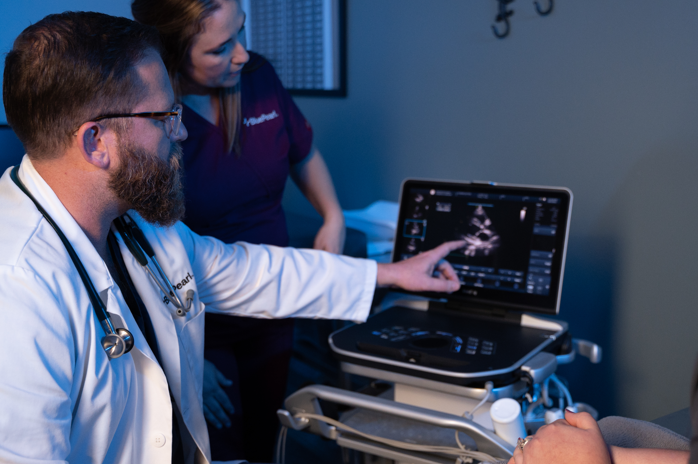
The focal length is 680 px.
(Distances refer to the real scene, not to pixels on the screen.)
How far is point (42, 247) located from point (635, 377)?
5.71 ft

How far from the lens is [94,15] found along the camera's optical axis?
3.71 feet

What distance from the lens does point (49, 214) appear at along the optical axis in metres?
1.09

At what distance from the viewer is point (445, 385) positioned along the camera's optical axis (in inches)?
54.1

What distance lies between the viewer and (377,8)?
270 cm

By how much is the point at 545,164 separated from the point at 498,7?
0.55 m

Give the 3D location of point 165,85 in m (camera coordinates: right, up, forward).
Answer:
(-0.31, 0.25, 1.19)

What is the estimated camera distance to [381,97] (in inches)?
109

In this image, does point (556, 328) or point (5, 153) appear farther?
point (5, 153)

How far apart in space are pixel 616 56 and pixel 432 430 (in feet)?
4.03

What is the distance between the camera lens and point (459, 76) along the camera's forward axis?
2402 millimetres

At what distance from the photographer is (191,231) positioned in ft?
5.06

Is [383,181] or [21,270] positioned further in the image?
[383,181]

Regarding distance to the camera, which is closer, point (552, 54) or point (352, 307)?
point (352, 307)

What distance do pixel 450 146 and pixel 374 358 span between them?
1.23 m

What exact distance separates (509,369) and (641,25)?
3.68 ft

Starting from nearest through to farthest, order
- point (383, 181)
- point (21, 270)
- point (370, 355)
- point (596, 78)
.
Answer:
point (21, 270)
point (370, 355)
point (596, 78)
point (383, 181)

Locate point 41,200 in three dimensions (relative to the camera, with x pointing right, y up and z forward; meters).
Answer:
(-0.47, 0.05, 1.09)

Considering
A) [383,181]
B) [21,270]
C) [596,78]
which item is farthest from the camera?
[383,181]

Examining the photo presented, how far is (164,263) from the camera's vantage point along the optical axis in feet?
4.43

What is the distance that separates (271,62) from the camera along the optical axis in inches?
131

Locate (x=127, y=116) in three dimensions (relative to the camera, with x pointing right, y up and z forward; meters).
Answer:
(-0.36, 0.19, 1.13)

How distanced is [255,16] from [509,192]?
214cm
